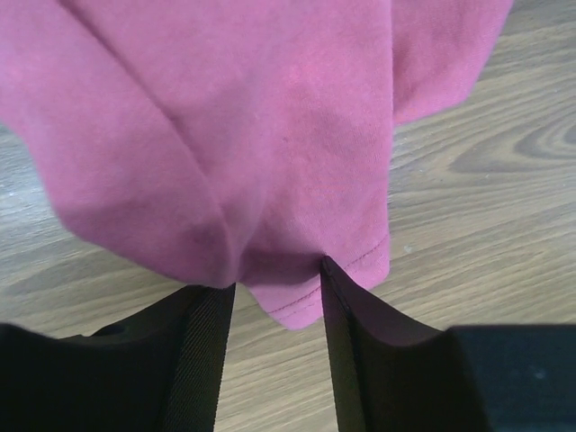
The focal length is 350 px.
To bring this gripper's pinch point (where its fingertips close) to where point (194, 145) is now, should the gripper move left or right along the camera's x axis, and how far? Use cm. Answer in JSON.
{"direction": "left", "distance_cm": 2.2}

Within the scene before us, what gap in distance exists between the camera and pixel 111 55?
0.090 metres

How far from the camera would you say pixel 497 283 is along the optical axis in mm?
214

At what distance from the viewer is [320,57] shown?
4.22 inches

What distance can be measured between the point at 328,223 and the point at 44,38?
4.11 inches

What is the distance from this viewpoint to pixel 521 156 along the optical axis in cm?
17.1

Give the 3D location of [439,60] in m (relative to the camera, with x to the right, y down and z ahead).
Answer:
(0.050, -0.054, 0.118)

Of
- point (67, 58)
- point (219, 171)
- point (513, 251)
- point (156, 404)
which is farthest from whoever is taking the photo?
point (513, 251)

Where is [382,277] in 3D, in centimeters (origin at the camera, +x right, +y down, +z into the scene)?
(4.6, 2.9, 17.7)

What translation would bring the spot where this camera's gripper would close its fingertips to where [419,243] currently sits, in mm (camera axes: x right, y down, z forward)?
(72, -7, 29)

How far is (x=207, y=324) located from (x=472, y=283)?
0.172m

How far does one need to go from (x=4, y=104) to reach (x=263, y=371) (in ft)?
0.530

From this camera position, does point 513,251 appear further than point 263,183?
Yes

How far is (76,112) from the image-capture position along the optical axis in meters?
0.089

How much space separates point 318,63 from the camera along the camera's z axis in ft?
0.355

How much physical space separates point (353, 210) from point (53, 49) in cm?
10.9

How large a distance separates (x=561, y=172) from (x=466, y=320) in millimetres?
102

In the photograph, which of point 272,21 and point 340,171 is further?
point 340,171

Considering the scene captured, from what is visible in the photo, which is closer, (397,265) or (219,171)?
(219,171)

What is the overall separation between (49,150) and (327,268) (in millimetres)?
93

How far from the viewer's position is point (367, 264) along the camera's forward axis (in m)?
0.165

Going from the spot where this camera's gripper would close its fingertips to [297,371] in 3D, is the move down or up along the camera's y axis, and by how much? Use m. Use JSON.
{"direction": "down", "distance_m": 0.067}

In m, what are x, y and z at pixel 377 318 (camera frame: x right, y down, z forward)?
(0.021, 0.023, 0.083)

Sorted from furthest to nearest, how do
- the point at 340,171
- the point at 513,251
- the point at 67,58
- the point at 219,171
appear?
1. the point at 513,251
2. the point at 340,171
3. the point at 219,171
4. the point at 67,58

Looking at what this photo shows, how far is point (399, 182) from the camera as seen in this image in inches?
6.18

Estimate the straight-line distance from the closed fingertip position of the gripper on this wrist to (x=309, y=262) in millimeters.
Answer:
15

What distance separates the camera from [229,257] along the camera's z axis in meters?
0.119
